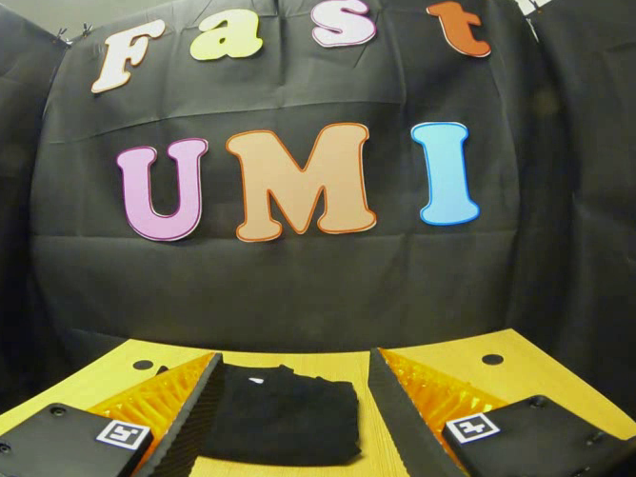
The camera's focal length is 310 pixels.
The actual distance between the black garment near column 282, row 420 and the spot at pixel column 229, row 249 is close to 19 inches.
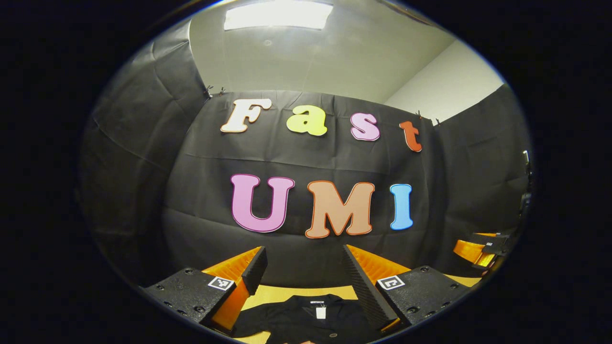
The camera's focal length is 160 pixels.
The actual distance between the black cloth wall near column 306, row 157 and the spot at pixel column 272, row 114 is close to 16 inches.
